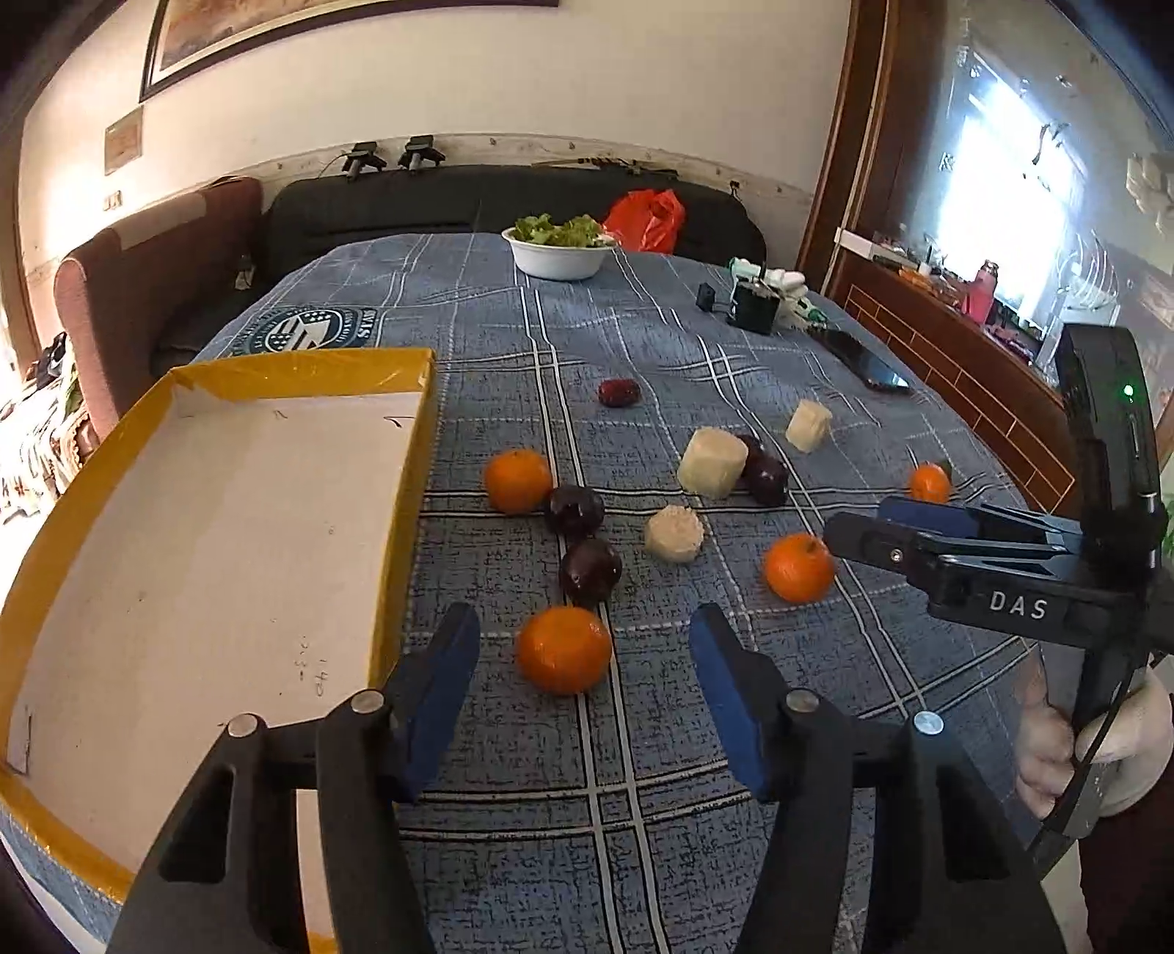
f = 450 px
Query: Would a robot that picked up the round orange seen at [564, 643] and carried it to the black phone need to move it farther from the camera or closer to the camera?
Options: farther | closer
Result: farther
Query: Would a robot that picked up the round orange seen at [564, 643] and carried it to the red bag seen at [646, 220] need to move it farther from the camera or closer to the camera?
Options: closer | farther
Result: farther
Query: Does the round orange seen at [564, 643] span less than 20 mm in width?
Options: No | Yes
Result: No
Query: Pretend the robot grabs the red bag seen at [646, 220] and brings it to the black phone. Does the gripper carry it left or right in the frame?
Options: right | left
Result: right
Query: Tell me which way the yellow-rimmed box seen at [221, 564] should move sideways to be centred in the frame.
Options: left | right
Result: right
